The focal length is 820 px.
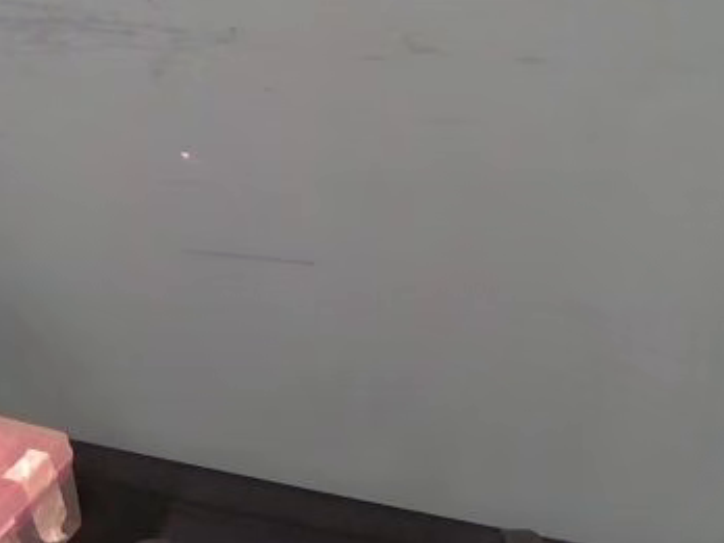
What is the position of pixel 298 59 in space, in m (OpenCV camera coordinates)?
(-0.046, -0.153, 0.589)

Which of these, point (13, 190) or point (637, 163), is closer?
point (637, 163)

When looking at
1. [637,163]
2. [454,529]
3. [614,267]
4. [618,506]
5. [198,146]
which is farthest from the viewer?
[618,506]

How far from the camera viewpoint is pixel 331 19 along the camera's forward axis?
0.570m

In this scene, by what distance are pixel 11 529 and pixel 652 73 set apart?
45.3cm

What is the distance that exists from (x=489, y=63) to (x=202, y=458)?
0.480 m

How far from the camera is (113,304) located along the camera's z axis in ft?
2.441

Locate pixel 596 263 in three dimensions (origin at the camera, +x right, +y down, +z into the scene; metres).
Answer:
(0.166, -0.006, 0.604)

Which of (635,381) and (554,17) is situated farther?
(635,381)

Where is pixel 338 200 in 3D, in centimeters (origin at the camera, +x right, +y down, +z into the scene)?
(-1.9, -5.5, 63.4)

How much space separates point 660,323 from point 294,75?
32.1 centimetres

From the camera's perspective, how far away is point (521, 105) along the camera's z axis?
56.5 centimetres

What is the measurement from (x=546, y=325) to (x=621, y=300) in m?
0.058

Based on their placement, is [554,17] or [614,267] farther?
[614,267]

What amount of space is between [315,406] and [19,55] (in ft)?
1.284

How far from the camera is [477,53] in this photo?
556mm

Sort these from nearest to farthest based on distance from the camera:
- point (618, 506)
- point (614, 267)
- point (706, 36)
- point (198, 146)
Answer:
point (706, 36) < point (614, 267) < point (198, 146) < point (618, 506)

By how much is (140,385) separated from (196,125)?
0.934 feet

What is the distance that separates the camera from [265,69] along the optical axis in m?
0.599

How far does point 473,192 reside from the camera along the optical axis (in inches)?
23.74

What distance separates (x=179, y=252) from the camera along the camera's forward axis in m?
0.695

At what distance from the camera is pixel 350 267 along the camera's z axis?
2.162ft

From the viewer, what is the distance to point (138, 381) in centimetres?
78.2
